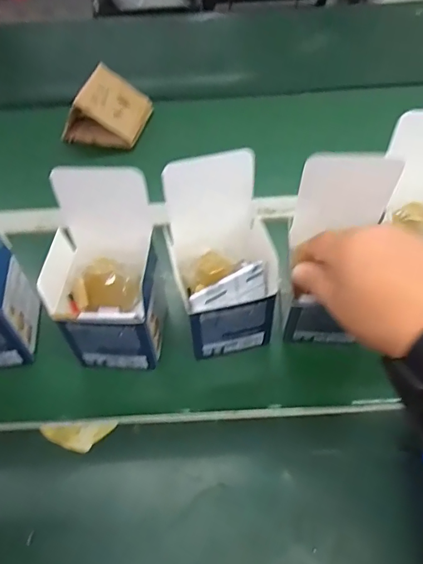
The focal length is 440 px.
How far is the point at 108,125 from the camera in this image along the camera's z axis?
651mm

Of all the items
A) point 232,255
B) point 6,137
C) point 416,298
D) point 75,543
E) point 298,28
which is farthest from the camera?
point 6,137

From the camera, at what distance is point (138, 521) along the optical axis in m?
0.373

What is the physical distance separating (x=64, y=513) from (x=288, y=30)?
851 mm

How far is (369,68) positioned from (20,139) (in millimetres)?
833

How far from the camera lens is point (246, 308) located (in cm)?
40.8

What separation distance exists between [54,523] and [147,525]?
7.9cm

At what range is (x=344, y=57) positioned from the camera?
2.771 feet

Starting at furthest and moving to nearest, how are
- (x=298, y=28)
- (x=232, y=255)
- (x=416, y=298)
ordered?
(x=298, y=28) > (x=232, y=255) > (x=416, y=298)

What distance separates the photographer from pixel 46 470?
39.9 centimetres

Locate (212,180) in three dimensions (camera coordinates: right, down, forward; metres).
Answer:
(0.001, -0.089, 0.390)

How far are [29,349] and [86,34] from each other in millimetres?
907

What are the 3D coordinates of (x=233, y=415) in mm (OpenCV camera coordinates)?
(21, 127, 422)

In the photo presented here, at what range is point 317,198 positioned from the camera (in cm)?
38.1

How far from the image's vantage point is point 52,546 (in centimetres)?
36.3

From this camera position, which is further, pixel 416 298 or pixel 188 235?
pixel 188 235

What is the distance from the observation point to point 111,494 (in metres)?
0.386

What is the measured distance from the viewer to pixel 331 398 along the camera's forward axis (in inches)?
19.26

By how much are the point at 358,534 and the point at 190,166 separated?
32.8 centimetres

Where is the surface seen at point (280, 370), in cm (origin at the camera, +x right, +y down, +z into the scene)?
(7.3, 9.5, 47.5)

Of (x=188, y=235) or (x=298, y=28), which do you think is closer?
(x=188, y=235)

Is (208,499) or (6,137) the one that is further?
(6,137)

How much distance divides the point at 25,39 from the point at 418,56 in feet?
2.767
